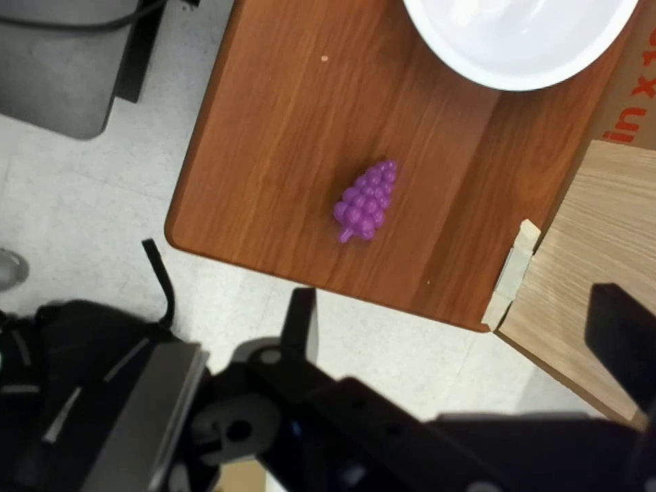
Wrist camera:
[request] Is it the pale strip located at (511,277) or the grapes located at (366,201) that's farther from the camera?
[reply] pale strip
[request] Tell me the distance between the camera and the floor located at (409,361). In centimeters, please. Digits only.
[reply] 137.2
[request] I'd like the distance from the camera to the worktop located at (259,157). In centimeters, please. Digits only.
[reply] 42.6
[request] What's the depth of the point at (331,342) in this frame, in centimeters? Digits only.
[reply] 130.6
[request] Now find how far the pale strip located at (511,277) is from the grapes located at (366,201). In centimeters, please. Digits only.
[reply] 19.3
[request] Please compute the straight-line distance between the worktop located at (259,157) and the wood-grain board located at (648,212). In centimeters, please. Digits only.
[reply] 34.4
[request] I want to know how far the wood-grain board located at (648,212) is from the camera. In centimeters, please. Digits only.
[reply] 42.4
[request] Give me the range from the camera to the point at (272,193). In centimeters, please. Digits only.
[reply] 43.6
